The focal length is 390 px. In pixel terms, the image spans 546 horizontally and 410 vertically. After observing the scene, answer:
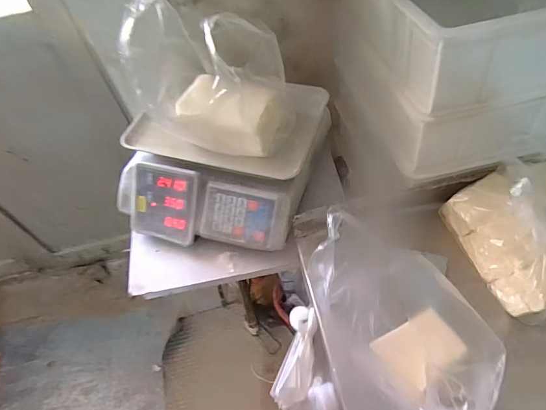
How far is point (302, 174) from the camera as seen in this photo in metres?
0.681

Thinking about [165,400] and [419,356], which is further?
[165,400]

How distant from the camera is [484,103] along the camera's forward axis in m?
0.538

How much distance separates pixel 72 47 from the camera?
93.2 cm

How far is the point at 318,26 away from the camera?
33.02 inches

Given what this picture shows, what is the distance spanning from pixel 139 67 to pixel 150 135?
18.2cm

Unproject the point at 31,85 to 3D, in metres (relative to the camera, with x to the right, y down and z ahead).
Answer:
(-0.611, -0.300, 1.035)

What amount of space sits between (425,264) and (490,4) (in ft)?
1.764

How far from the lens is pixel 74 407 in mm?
1285

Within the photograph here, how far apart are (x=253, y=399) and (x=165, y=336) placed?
0.398m

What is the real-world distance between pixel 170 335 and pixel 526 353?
118.2 centimetres

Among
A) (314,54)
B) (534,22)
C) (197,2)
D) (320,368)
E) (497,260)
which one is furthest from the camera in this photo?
(314,54)

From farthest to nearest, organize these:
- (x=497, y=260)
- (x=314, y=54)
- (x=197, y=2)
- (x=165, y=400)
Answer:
(x=165, y=400) → (x=314, y=54) → (x=197, y=2) → (x=497, y=260)

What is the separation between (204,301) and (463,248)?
1.056 metres

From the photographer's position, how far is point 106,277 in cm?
155.6

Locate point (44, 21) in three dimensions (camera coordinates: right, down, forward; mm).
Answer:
(-485, -389, 873)

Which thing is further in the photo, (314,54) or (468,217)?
(314,54)

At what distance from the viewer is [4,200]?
136.1 centimetres

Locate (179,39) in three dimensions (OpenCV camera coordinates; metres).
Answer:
(-0.155, -0.275, 0.671)

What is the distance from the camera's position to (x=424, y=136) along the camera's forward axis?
0.557m

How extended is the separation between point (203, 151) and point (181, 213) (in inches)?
4.56

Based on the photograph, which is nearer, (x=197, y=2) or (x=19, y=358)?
(x=197, y=2)

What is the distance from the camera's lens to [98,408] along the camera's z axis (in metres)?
1.276
